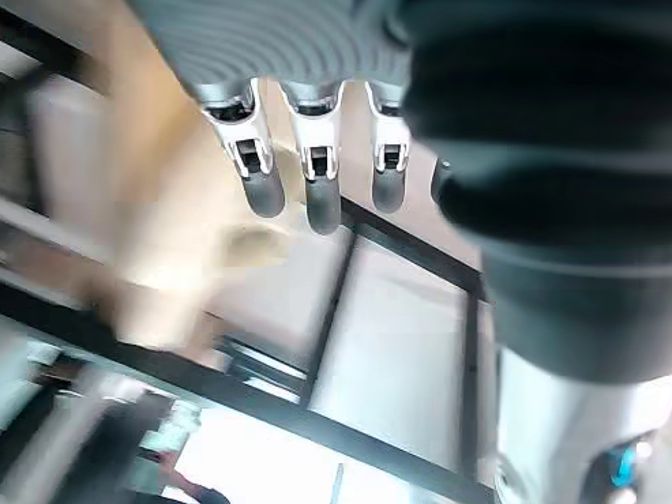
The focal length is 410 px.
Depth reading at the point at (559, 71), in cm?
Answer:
~4.4 centimetres.
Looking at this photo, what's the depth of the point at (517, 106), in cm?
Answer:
~4.6 centimetres.
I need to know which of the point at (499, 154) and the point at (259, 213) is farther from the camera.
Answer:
The point at (259, 213).
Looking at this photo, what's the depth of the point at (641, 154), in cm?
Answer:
~4.3 centimetres.
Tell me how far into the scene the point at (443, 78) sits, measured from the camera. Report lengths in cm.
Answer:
~5.1 centimetres.
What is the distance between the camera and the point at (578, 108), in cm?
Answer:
~4.3 centimetres.
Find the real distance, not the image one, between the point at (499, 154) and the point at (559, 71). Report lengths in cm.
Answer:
~1.0 centimetres.
